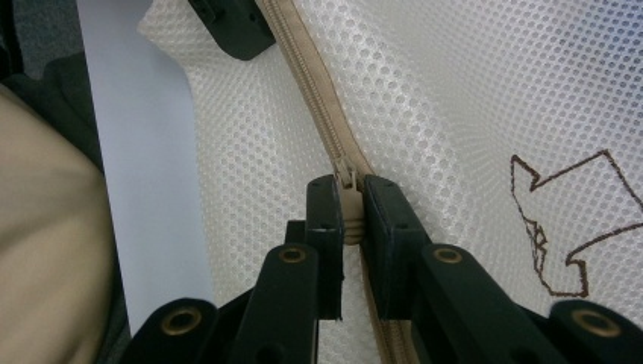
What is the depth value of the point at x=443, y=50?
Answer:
Roughly 5.5 inches.
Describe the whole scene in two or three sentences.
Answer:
A black gripper reaches over white mesh fabric with a tan zipper running through it, and its two fingers are around the zipper pull. A brown stitched outline is on the fabric to the right. On the left there is a plain pale strip, with beige and dark material beyond it.
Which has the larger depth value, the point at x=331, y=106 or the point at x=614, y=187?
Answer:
It's the point at x=614, y=187.
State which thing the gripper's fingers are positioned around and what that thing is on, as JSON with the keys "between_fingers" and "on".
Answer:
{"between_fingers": "zipper pull", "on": "white mesh fabric"}
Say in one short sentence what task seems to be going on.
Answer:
The gripper seems to be opening or closing a zipper on a mesh item.
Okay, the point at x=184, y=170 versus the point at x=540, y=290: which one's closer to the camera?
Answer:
The point at x=540, y=290 is the nearer one.
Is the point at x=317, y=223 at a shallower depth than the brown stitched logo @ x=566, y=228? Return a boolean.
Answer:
True
